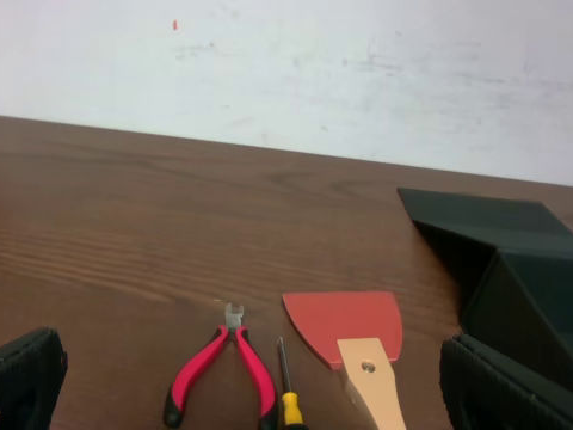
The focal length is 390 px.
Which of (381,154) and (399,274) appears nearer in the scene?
(399,274)

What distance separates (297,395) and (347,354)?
47 millimetres

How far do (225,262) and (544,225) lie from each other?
1.323ft

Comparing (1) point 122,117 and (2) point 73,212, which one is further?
(1) point 122,117

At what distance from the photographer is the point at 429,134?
58.6cm

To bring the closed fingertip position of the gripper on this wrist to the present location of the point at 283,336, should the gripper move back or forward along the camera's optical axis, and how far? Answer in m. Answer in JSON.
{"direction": "forward", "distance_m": 0.215}

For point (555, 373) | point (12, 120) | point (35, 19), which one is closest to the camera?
point (555, 373)

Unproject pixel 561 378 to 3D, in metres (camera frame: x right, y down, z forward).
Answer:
(0.155, 0.093, 0.231)

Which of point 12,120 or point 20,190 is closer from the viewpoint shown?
point 20,190

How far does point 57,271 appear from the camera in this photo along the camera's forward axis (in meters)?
0.338

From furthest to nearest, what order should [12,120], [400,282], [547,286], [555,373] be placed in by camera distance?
[12,120] → [400,282] → [547,286] → [555,373]

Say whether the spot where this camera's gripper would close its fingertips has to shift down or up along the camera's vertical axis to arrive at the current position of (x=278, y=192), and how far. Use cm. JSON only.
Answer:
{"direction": "up", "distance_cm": 6.3}

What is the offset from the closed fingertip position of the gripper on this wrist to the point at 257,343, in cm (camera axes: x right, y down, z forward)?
(-1.5, 6.6, 20.5)

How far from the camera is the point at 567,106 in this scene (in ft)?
1.820

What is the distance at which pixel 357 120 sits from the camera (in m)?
0.584

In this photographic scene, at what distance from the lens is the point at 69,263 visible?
0.349 m

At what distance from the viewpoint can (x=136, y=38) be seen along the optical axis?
56.3 centimetres

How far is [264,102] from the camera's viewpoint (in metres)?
0.585

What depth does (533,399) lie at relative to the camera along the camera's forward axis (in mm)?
69

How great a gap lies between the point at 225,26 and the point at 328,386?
0.482m

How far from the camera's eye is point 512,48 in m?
0.521

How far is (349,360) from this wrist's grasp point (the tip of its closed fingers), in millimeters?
205

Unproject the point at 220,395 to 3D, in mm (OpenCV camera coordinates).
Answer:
(-45, 123, 259)

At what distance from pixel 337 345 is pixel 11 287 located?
27.9 centimetres

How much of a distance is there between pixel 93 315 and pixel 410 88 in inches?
19.20

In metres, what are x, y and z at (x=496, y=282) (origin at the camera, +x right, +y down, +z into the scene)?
(0.156, 0.051, 0.302)

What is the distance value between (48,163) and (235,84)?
290mm
